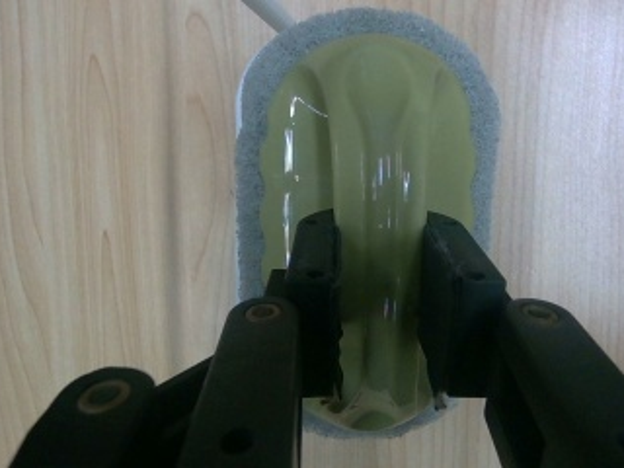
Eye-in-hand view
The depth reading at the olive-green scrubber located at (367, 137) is 0.094 m.
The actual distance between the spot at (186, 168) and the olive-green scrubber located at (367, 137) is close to 0.158 m.
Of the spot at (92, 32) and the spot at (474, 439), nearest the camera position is the spot at (474, 439).
